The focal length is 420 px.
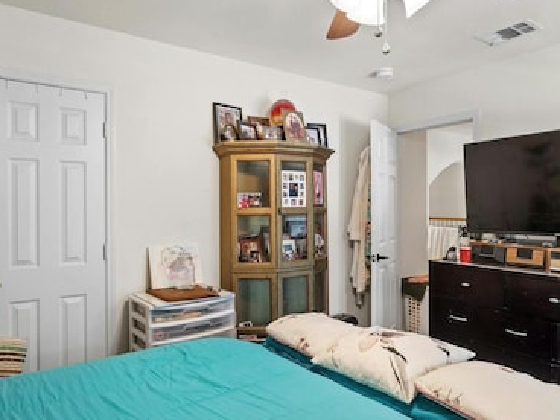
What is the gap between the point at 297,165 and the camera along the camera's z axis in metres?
3.19

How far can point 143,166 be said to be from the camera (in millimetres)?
2777

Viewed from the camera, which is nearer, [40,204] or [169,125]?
[40,204]

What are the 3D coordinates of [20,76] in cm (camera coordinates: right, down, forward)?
(-150, -77, 232)

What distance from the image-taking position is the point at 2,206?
2.29 metres

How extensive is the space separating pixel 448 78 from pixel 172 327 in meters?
3.05

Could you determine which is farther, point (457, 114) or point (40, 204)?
point (457, 114)

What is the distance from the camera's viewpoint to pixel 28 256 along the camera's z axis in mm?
2365

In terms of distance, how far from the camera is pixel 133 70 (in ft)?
8.97

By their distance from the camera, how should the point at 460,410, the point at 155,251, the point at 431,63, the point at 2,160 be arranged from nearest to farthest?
the point at 460,410
the point at 2,160
the point at 155,251
the point at 431,63

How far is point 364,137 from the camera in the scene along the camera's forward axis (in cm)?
401

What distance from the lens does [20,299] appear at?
7.66 ft

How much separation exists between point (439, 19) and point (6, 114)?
262 centimetres

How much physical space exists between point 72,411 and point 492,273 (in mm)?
2678

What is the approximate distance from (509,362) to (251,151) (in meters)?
2.24

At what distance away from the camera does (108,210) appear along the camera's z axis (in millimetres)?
2624

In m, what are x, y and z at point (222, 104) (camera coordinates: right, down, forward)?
(-0.44, -0.81, 3.14)

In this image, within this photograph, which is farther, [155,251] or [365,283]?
[365,283]

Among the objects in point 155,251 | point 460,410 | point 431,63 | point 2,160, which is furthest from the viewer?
point 431,63

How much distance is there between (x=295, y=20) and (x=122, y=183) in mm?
1512

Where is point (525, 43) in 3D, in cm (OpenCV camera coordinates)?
(171, -117, 299)

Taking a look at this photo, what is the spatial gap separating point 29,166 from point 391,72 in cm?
276

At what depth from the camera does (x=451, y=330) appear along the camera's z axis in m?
3.17
